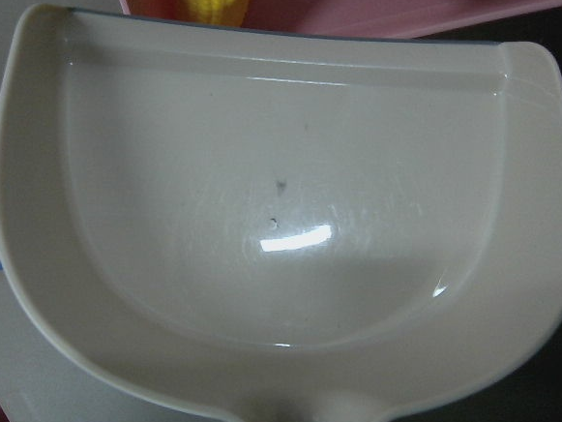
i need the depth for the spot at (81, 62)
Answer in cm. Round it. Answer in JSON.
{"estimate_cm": 21}
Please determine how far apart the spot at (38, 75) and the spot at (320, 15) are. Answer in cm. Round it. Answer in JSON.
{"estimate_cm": 22}
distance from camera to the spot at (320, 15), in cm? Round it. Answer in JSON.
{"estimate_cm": 34}
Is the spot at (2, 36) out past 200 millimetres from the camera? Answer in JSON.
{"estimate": true}
